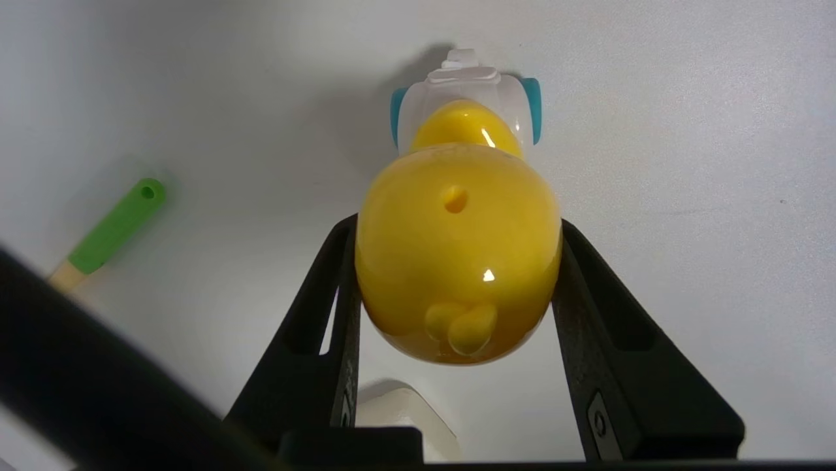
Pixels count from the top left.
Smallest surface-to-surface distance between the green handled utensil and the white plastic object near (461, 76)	13 cm
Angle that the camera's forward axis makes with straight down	25 degrees
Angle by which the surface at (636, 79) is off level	0 degrees
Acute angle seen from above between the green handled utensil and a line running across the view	38 degrees
